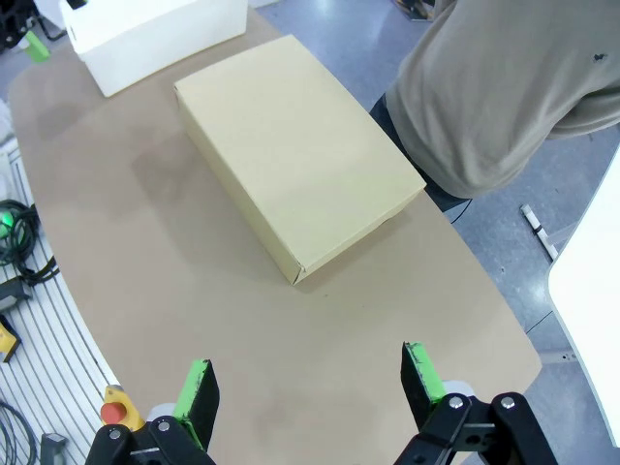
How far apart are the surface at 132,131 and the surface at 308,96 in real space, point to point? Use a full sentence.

distance from the surface at 132,131 to the surface at 308,96 is roughly 34.8 centimetres

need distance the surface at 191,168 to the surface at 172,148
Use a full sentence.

The Euclidean distance from the surface at 191,168 to the surface at 172,148 measures 5.6 centimetres.

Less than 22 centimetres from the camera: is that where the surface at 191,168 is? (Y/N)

N.

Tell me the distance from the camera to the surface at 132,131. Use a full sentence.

The camera is separated from the surface at 132,131 by 58.0 centimetres.

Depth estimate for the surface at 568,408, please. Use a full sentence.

From the lens, the surface at 568,408 is about 120.5 centimetres away.

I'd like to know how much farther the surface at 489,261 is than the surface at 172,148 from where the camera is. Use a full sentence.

The difference in camera distance, the surface at 489,261 minus the surface at 172,148, is 85.2 centimetres.

